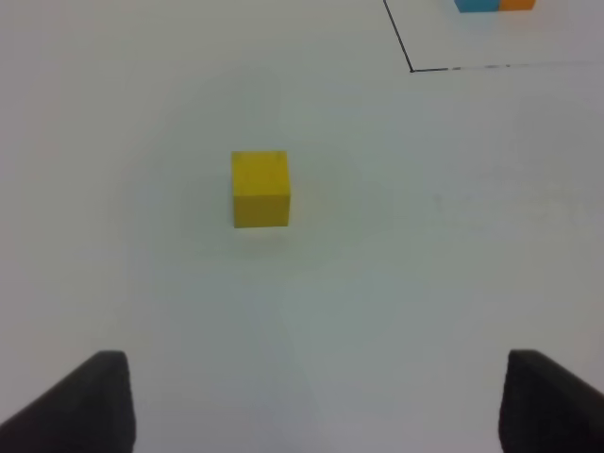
**camera to the yellow cube at pixel (260, 189) distance pls**
0.379 metres

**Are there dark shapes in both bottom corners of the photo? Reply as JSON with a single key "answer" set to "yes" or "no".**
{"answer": "yes"}

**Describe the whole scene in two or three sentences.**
A yellow block sits on a plain, pale grey surface. Dark gripper parts show at the lower left and lower right corners. At the top right, thin black lines mark off an area, with blue and orange pieces partly in view at the edge of the photo.

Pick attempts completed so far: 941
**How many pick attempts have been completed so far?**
941 pick attempts

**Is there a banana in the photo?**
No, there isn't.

**The spot at (327, 159) is it farther from camera than the spot at (111, 260)? Write 1 for yes and 0 for no.**
1

